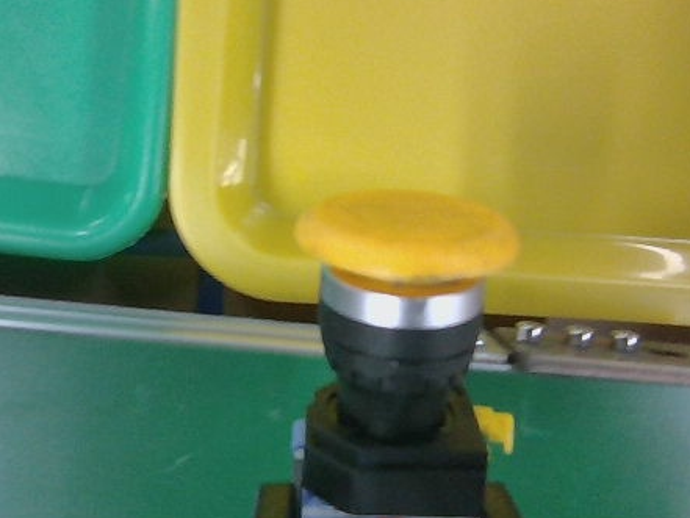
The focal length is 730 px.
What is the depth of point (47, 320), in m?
0.192
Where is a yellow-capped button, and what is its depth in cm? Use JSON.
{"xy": [398, 237], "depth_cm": 12.6}
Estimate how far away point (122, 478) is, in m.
0.199
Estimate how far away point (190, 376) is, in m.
0.194
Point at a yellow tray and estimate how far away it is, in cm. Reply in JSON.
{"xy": [593, 61], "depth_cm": 25.1}
